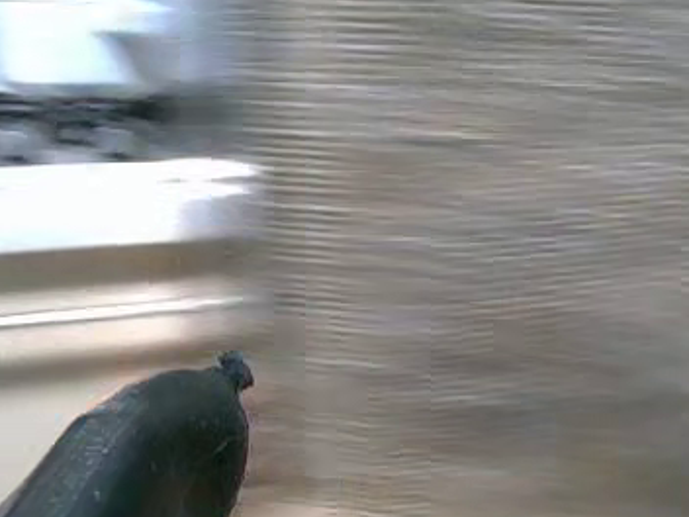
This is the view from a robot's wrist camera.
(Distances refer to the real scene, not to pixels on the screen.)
The Euclidean distance from the point at (118,230) to the point at (521,226) measures 0.506 metres.
The point at (24,114) is at a depth of 0.860 metres.
The point at (521,226) lies at roughly 0.173 metres from the camera.
A string stretched from the point at (496,453) to the point at (24,114) would measure 0.783 metres.
Of the point at (118,230) and the point at (335,375), the more distant from the viewpoint is the point at (118,230).
